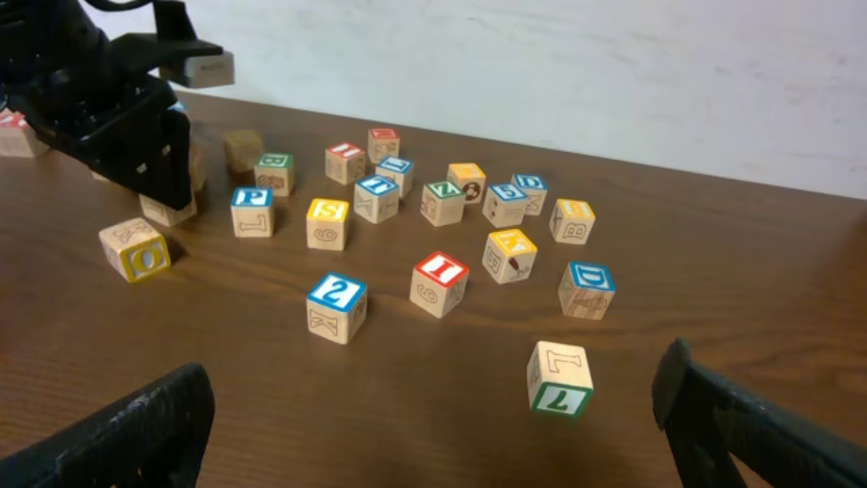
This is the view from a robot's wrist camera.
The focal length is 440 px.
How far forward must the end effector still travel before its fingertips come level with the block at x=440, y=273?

20.3 centimeters

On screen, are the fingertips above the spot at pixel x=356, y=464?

yes

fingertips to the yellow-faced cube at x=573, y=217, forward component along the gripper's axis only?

30.3 centimeters

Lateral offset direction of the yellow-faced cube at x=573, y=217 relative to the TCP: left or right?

right

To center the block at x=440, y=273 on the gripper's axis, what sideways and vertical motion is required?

0.7 centimeters to the right, then 7.8 centimeters down

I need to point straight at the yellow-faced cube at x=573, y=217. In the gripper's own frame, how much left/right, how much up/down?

13.0 centimeters to the right, then 7.5 centimeters down

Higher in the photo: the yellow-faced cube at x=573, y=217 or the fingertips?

the yellow-faced cube at x=573, y=217

